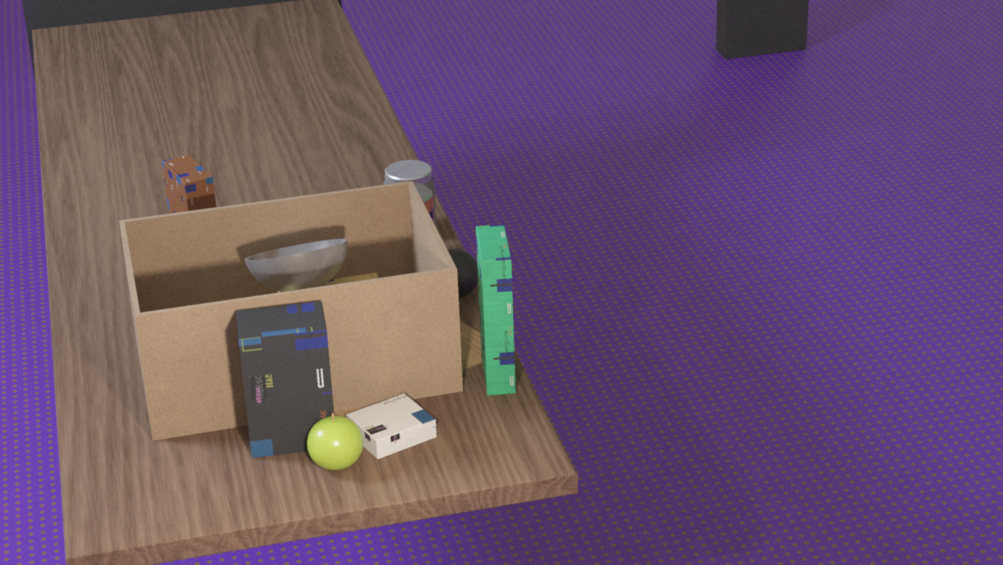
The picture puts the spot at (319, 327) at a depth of 2.11 meters.
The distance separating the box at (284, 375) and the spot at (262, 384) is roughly 0.03 meters.
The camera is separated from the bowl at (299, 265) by 2.28 meters.
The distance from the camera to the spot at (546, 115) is 4.88 meters.
